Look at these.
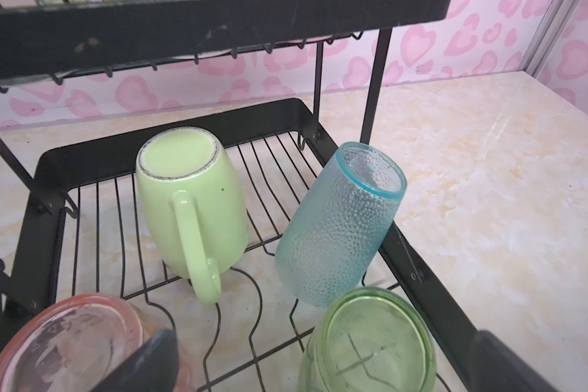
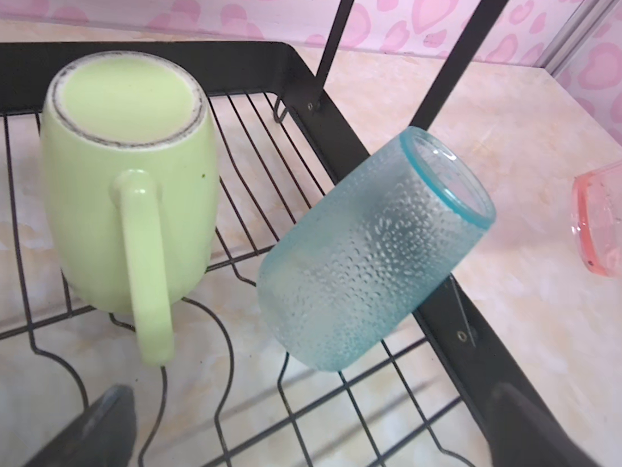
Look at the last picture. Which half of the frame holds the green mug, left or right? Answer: Left
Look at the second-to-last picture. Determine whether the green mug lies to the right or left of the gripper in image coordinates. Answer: Left
